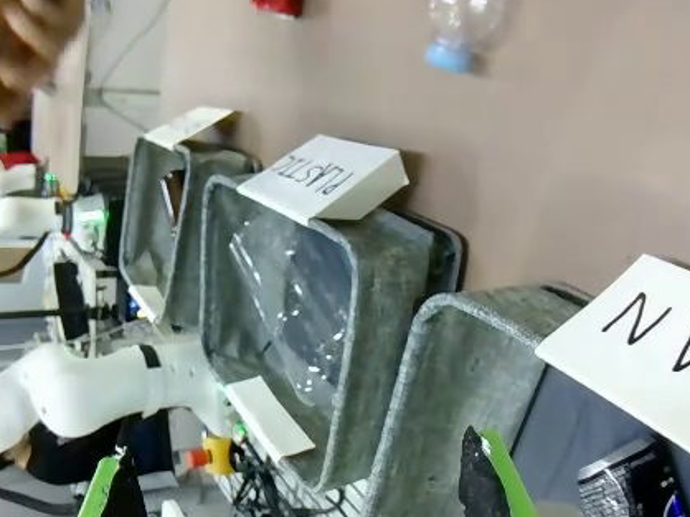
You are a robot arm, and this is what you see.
**Question:** The surface at x=434, y=170 or the basket at x=458, y=388: which one is nearer the camera? Answer in a sentence.
**Answer:** The closer one is the basket at x=458, y=388.

**Question:** the depth at the dark can at x=647, y=506? Use centimetres. Tell me briefly.
**Answer:** Roughly 28.0 centimetres from the viewpoint.

**Question:** Distance, the dark can at x=647, y=506 to the basket at x=458, y=388? Use centimetres. Tell me briefly.
**Answer:** approx 13.5 centimetres

**Question:** Estimate depth: the surface at x=576, y=466. Use centimetres. Answer in a sentence.
**Answer:** The camera is 34.3 centimetres from the surface at x=576, y=466.

**Question:** Which is further off, the surface at x=497, y=14 or the surface at x=268, y=55? Answer in a sentence.
**Answer:** The surface at x=268, y=55 sits farther back.

